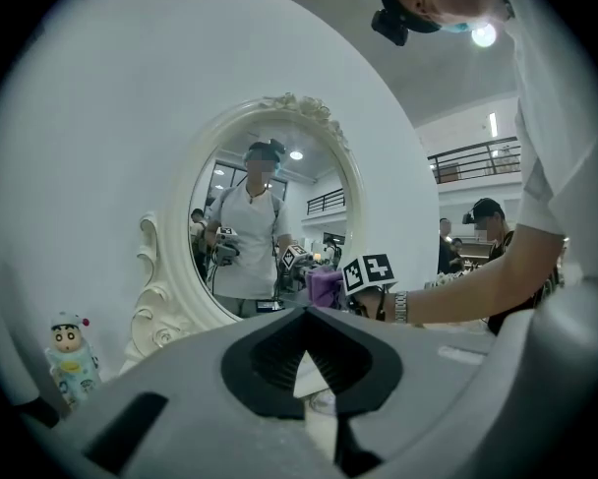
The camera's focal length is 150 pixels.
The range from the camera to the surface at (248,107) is 0.27m.
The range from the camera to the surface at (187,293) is 0.24m.
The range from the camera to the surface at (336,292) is 0.39m.
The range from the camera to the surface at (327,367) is 0.08m.
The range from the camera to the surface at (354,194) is 0.47m.
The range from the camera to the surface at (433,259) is 1.15m.
